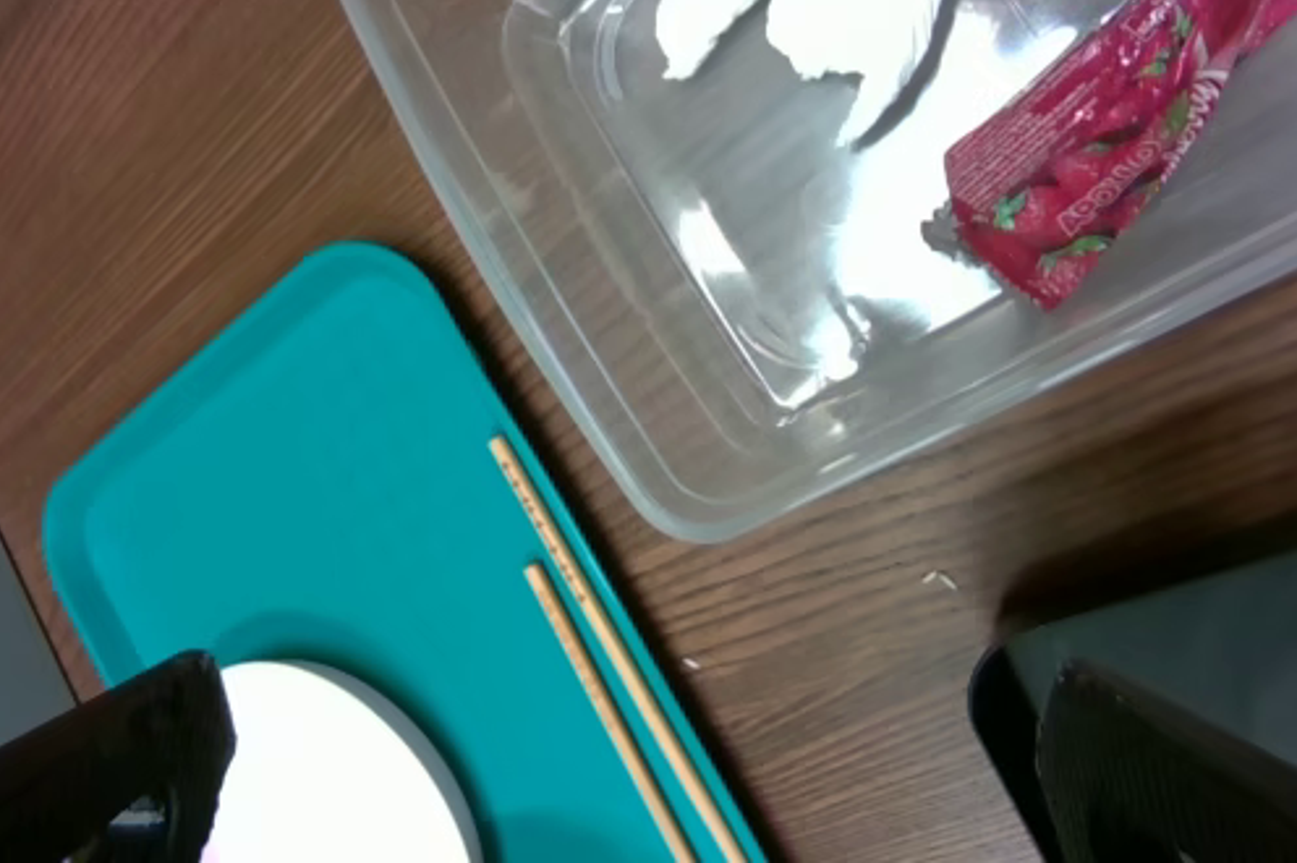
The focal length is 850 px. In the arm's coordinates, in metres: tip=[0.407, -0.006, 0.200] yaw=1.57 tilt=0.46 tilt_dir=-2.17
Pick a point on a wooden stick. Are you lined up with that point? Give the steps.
Wooden stick: pixel (553, 540)
Going straight down, the gripper lands at: (865, 394)
Offset right in the image ≈ -0.114 m
Offset up in the image ≈ -0.065 m
Image right, in the arm's axes = (cos(yaw), sin(yaw)) = (cos(1.57), sin(1.57)) = (0.001, 1.000)
Image up, in the arm's axes = (-sin(yaw), cos(yaw)) = (-1.000, 0.001)
Move = offset right × image right + offset up × image up = -0.114 × (0.001, 1.000) + (-0.065) × (-1.000, 0.001) = (0.065, -0.114) m
Goal = tip + move = (0.407, -0.006) + (0.065, -0.114) = (0.472, -0.120) m
Length of the move = √(0.065² + (-0.114)²) = 0.131 m
Lined up (within 0.02 m)? 0.131 ≥ 0.02, so no
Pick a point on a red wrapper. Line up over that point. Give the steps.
Red wrapper: pixel (1060, 168)
Going straight down, the gripper lands at: (865, 394)
Offset right in the image ≈ 0.051 m
Offset up in the image ≈ 0.070 m
Image right, in the arm's axes = (cos(yaw), sin(yaw)) = (cos(1.57), sin(1.57)) = (0.001, 1.000)
Image up, in the arm's axes = (-sin(yaw), cos(yaw)) = (-1.000, 0.001)
Move = offset right × image right + offset up × image up = 0.051 × (0.001, 1.000) + 0.070 × (-1.000, 0.001) = (-0.070, 0.051) m
Goal = tip + move = (0.407, -0.006) + (-0.070, 0.051) = (0.337, 0.045) m
Length of the move = √((-0.070)² + 0.051²) = 0.087 m
Lined up to begin with (within 0.02 m)? 0.087 ≥ 0.02, so no
